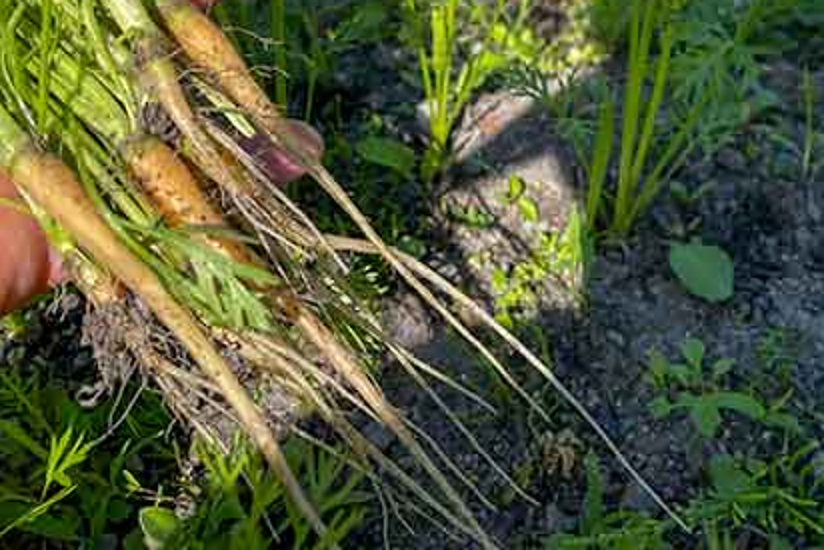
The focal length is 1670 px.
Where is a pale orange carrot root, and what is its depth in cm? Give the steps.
Pixel: (407, 269)
Opposite edges: (159, 5), (679, 521)
Size in pixels = √((679 − 159)² + (521 − 5)²) = 733 px
True size ≈ 14.0 cm
Distance from the camera = focal length × true size ÷ size in pixels = 1670 × 14.0 ÷ 733 = 31.9 cm
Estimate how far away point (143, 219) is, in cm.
30.9
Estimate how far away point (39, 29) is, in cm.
31.3
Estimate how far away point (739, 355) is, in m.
0.37
